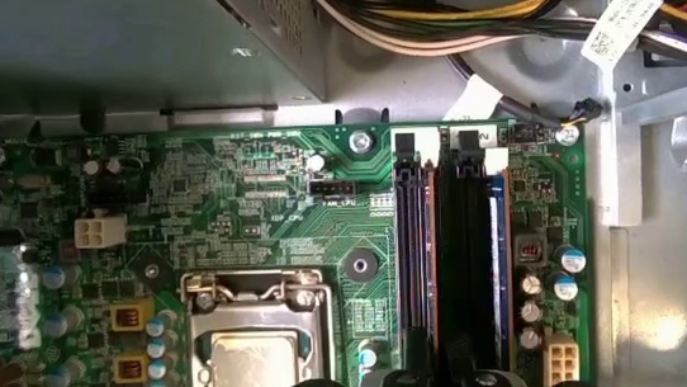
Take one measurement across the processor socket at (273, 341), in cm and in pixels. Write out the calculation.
Real size ≈ 5.1 cm
Edge pixels: (189, 351), (333, 335)
Size in pixels = sqrt((333 - 189)^2 + (351 - 335)^2) = 145 px
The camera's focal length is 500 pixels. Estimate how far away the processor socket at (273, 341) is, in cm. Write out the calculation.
Depth = focal length * real size / size in pixels = 500 * 5.1 / 145 = 17.6 cm
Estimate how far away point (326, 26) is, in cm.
18.4
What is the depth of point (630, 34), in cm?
14.9
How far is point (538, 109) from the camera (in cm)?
18.5
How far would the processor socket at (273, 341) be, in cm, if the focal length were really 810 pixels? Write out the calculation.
Depth = focal length * real size / size in pixels = 810 * 5.1 / 145 = 28.5 cm
